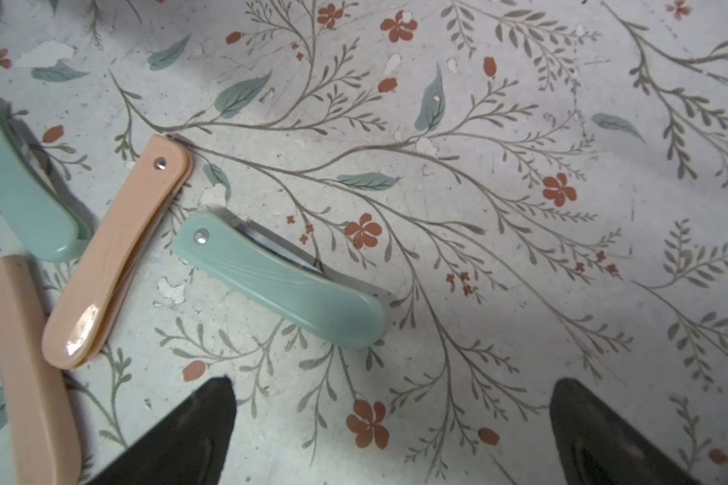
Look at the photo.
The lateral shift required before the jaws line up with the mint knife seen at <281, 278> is 2 inches to the left.
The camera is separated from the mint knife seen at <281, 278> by 6 inches.
